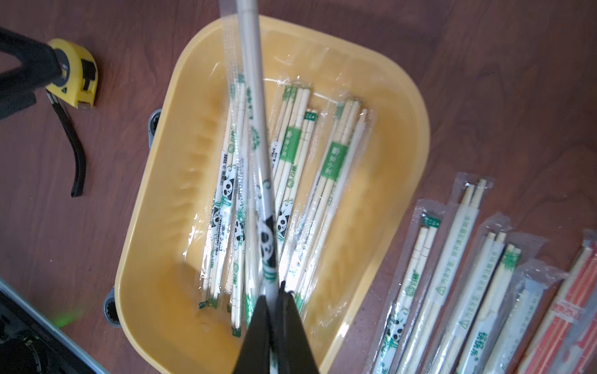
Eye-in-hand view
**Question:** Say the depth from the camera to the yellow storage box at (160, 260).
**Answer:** 20.1 cm from the camera.

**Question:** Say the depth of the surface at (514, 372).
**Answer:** 18.9 cm from the camera.

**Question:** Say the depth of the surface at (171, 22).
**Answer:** 20.6 cm from the camera.

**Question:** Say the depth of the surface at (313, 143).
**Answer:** 19.0 cm from the camera.

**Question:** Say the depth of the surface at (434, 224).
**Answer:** 18.6 cm from the camera.

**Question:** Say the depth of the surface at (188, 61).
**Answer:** 14.9 cm from the camera.

